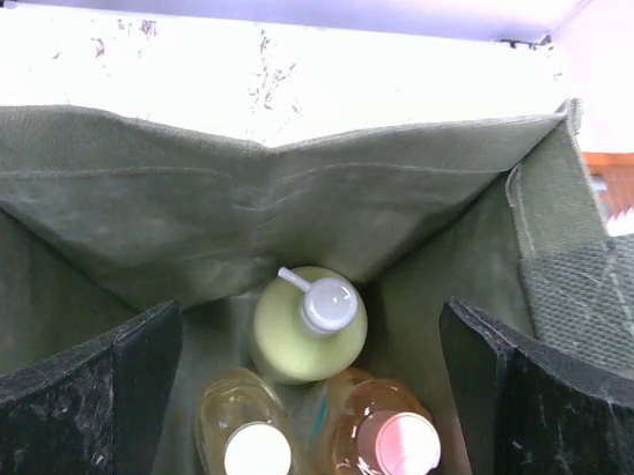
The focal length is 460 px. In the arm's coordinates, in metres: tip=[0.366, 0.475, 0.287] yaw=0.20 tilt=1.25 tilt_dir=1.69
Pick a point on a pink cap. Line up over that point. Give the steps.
Pink cap: at (406, 440)
Spot straight below the gripper: (264, 363)
Offset right in the image: about 0.054 m
Offset up in the image: about -0.044 m
Image right, in the arm's axes = (cos(yaw), sin(yaw)) = (cos(0.20), sin(0.20)) = (0.980, 0.199)
Image up, in the arm's axes = (-sin(yaw), cos(yaw)) = (-0.199, 0.980)
Move = offset right * image right + offset up * image up = 0.054 * (0.980, 0.199) + (-0.044) * (-0.199, 0.980) = (0.062, -0.032) m
Goal = tip + move = (0.366, 0.475) + (0.062, -0.032) = (0.428, 0.443) m
Length of the move = sqrt(0.062^2 + (-0.032)^2) = 0.070 m
Lined up before the move (within 0.02 m)? 0.070 >= 0.02, so no
